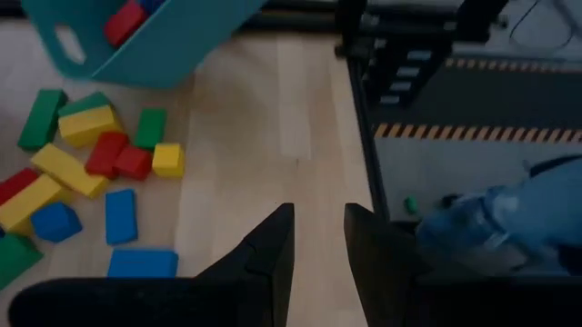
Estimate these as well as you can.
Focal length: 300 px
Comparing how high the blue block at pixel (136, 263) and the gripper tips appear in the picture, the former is lower.
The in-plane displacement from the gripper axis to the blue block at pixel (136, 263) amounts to 172 mm left and 142 mm down.
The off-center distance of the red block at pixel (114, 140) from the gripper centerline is 236 mm left.
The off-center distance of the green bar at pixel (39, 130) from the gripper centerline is 337 mm left.
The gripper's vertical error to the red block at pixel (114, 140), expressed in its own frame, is 39 mm down.
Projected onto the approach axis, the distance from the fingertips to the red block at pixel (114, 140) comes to 259 mm.
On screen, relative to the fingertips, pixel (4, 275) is lower.
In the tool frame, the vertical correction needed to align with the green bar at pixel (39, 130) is 29 mm down.
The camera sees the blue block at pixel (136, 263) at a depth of 301 mm.
